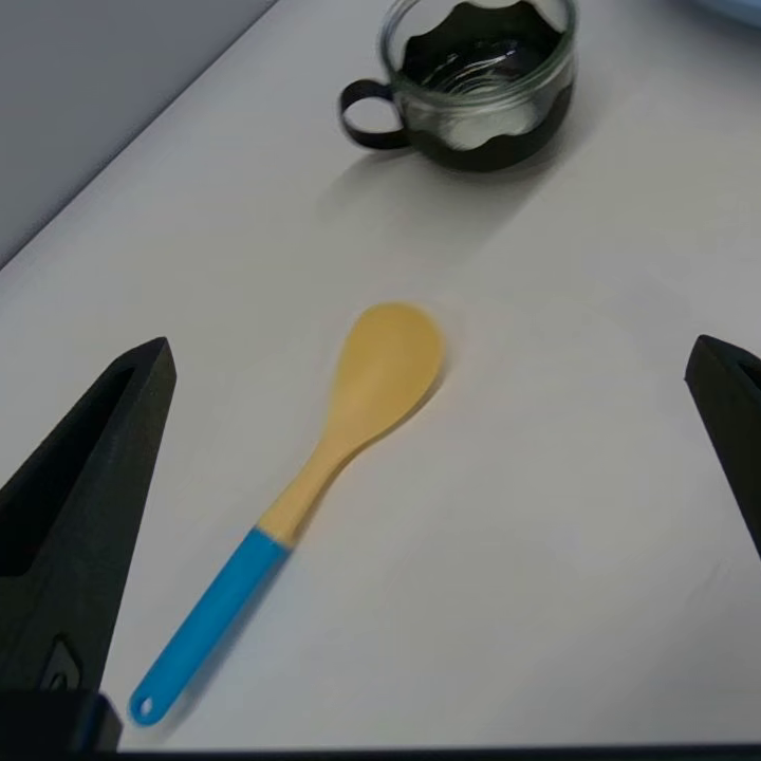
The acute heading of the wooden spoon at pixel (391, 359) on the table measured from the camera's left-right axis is 58°.
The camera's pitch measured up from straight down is 27°.
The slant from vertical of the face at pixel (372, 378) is 82°.
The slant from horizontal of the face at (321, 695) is 0°.
